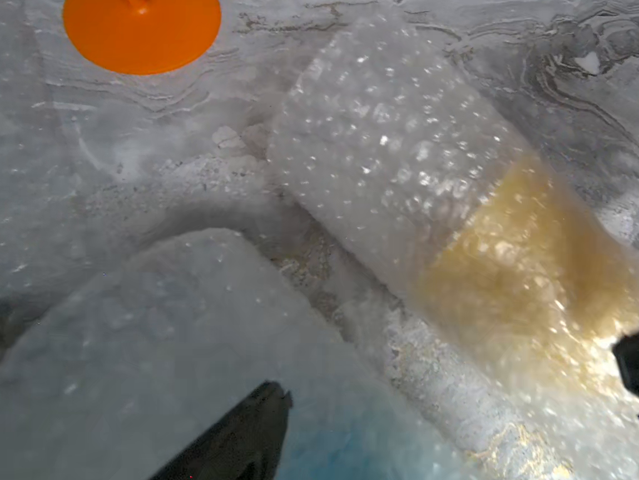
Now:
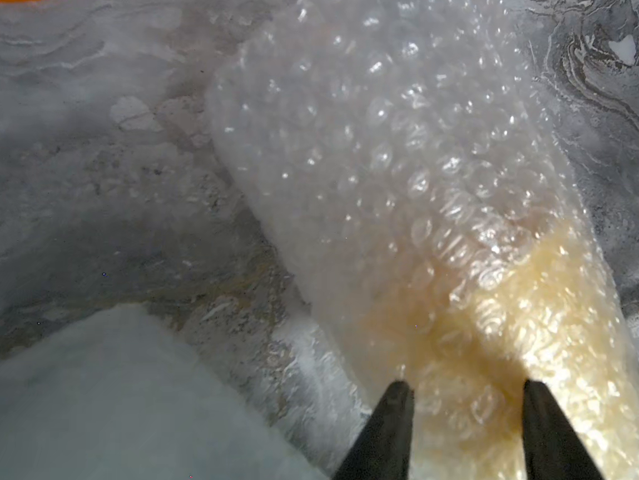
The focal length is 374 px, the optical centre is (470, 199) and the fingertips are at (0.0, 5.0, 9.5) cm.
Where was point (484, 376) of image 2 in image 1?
[487, 287]
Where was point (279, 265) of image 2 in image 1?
[325, 235]
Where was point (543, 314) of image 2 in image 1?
[517, 235]
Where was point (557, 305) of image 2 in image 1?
[527, 227]
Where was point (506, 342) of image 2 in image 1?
[495, 259]
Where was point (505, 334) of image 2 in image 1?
[492, 254]
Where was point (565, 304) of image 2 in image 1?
[534, 226]
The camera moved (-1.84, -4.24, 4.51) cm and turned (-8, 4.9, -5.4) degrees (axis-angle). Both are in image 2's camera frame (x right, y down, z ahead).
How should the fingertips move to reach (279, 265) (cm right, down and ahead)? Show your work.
Same point in image 1: (325, 235)
Lens distortion: small
Without the rotation = (325, 235) rotated by (8, -4.9, 5.4) degrees = (287, 167)
Shift in y = 167 - 265 = -98 px
Pixels from centre = 167 - 199 = -32 px
Depth = (focal length * move down - pixels from centre * move ahead) / shift = (374 * (-4.24) - (-32) * 4.51) / (-98) = (-1585.76 - (-144.32)) / (-98) = -1441.44 / (-98) = 14.7 cm
Right of the camera ~ -7.5 cm
Down from the camera ~ 2.4 cm
From the fingertips = (right, down, depth) - fingertips = (-7.5, 2.4, 14.7) - (0.0, 5.0, 9.5) = (-7.5, -2.6, 5.2) cm
Between the fingers? no
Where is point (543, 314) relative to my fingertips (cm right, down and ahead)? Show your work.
Same point in image 1: (517, 235)
Lens distortion: small
Without the rotation = (517, 235) rotated by (8, -4.9, 5.4) degrees = (484, 185)
Shift in y = 185 - 314 = -129 px
Pixels from centre = 185 - 199 = -14 px
Depth = (focal length * move down - pixels from centre * move ahead) / shift = (374 * (-4.24) - (-14) * 4.51) / (-129) = (-1585.76 - (-63.14)) / (-129) = -1522.62 / (-129) = 11.8 cm
Right of the camera ~ 2.3 cm
Down from the camera ~ 3.4 cm
From the fingertips = (right, down, depth) - fingertips = (2.3, 3.4, 11.8) - (0.0, 5.0, 9.5) = (2.3, -1.6, 2.3) cm
Between the fingers? no
